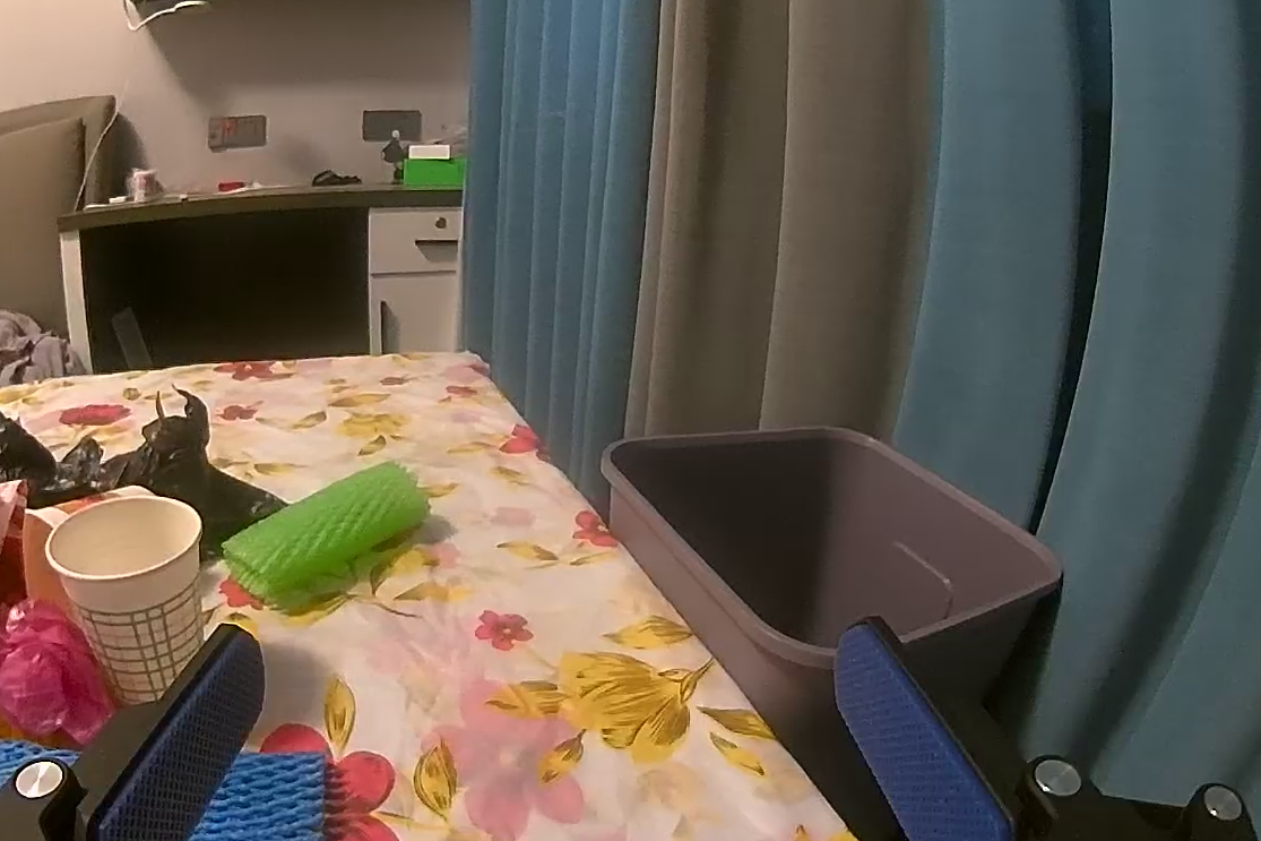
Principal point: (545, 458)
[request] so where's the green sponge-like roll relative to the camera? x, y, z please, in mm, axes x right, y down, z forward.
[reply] (-115, 46, 359)
